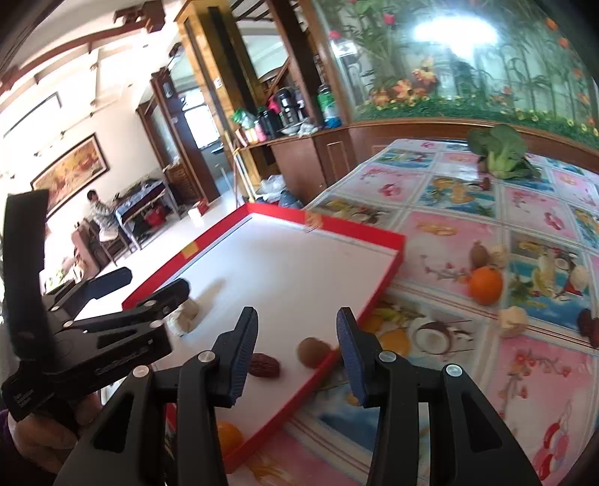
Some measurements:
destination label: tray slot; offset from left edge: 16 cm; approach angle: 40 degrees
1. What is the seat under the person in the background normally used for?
It is used for sitting on.
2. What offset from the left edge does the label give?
16 cm
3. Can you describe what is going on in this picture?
Black gripper fingers are in the foreground, near a table with a colourful fruit-and-flower patterned cover. A white tray or board with a red border sits on it, with a few small food items on and around it and a leafy green vegetable further back. Behind is a bright room with wooden posts, a framed picture on the wall and a person seated at a table.
4. How much distance separates the camera from the floral worktop at x=449, y=232 (cm)? Just the number.
23.4
5. From the camera's point of view, which is nearer: pixel x=403, y=156 or pixel x=468, y=330?
pixel x=468, y=330
6. For the wrinkled red date at x=264, y=365 and pixel x=168, y=101, which is farther from the camera?
pixel x=168, y=101
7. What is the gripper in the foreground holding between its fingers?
Nothing, the fingers are open
